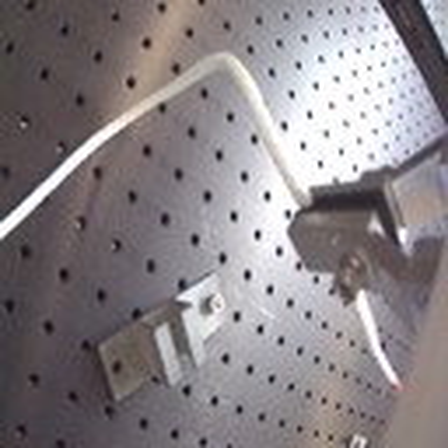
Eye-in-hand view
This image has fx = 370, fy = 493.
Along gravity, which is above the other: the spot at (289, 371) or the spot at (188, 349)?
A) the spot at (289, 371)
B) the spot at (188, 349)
B) the spot at (188, 349)
